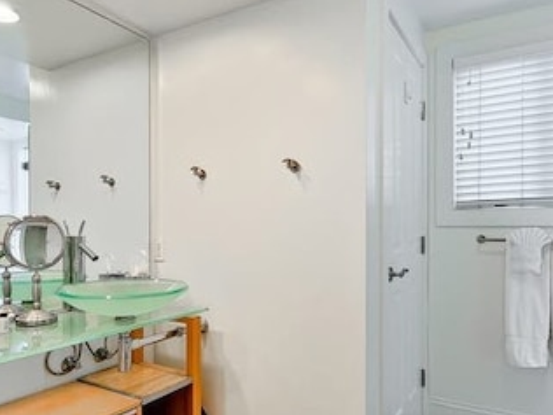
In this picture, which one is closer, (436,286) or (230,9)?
(230,9)

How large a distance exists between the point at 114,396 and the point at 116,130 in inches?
48.9

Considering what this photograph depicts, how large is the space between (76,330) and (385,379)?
49.7 inches

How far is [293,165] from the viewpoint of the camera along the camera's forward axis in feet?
5.84

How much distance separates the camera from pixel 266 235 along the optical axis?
1865 millimetres

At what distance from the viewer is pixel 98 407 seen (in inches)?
58.5

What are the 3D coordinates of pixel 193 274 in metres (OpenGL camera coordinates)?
(-0.41, -0.33, -2.05)

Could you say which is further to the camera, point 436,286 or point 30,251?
point 436,286

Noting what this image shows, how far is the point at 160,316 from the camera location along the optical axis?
180 centimetres

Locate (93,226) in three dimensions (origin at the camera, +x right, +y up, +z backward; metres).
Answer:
(-0.87, -0.10, -2.02)

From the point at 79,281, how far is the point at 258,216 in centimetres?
85

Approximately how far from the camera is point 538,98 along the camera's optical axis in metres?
2.38

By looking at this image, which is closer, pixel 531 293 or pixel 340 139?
pixel 340 139

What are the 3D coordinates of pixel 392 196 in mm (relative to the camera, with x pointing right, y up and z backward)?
(513, 35, -1969)

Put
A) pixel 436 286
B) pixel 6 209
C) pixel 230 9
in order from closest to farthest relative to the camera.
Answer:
pixel 6 209, pixel 230 9, pixel 436 286

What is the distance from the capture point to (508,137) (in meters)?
2.43

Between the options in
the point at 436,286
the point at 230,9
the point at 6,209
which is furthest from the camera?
the point at 436,286

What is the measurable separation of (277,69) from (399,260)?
1.04 m

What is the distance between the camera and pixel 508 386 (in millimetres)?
2342

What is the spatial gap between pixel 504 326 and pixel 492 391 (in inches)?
15.0

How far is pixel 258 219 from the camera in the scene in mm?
1886

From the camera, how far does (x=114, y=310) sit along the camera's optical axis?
61.1 inches

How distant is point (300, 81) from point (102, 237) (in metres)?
1.16
